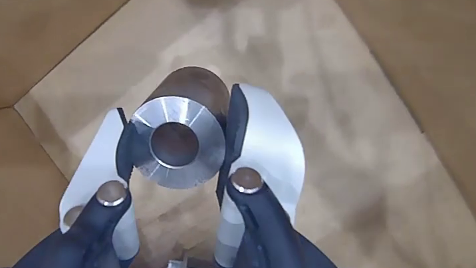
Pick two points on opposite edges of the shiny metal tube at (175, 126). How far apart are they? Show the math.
True size ≈ 3.2 cm
Opposite edges: (133, 123), (223, 130)
Size in pixels = √((223 - 133)² + (130 - 123)²) = 90 px
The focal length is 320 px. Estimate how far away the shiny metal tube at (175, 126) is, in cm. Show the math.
Depth = focal length · true size / size in pixels = 320 · 3.2 / 90 = 11.4 cm
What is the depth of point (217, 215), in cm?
22.3
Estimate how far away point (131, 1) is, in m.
0.210
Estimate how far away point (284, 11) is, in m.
0.193
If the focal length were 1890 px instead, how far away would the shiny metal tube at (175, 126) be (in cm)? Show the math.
Depth = focal length · true size / size in pixels = 1890 · 3.2 / 90 = 67.2 cm
